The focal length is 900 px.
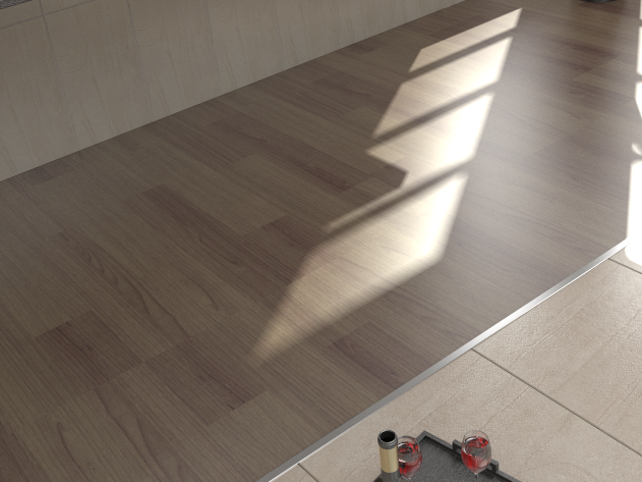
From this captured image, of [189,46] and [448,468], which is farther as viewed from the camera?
[189,46]

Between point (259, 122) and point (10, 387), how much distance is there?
1.43m

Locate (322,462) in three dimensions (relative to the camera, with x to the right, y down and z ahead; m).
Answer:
(0.00, 0.44, 1.84)

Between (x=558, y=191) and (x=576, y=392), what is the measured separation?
844 millimetres

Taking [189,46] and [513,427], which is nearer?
[513,427]

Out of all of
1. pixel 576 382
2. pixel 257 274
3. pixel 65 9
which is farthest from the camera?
pixel 65 9

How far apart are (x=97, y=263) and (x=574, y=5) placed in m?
2.46

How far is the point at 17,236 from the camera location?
8.91ft

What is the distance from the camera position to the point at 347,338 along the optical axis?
2.16 meters

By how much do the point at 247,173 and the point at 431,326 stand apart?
99 centimetres

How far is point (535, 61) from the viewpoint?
3.43m

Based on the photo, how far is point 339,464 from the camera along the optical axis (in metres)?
1.84

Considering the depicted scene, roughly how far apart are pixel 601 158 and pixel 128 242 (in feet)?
4.74

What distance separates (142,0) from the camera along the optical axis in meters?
3.10

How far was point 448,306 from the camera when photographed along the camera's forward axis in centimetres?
222

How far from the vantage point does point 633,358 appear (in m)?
2.01

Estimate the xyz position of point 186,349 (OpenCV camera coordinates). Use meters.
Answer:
(-0.32, 0.26, 2.19)

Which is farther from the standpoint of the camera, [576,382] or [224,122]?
[224,122]

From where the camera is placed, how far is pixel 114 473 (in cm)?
187

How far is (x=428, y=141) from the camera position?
2969mm

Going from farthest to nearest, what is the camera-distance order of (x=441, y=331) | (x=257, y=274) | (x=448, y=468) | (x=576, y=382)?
1. (x=257, y=274)
2. (x=441, y=331)
3. (x=576, y=382)
4. (x=448, y=468)

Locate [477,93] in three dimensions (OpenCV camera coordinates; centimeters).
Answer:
(57, -53, 324)

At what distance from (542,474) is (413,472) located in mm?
288
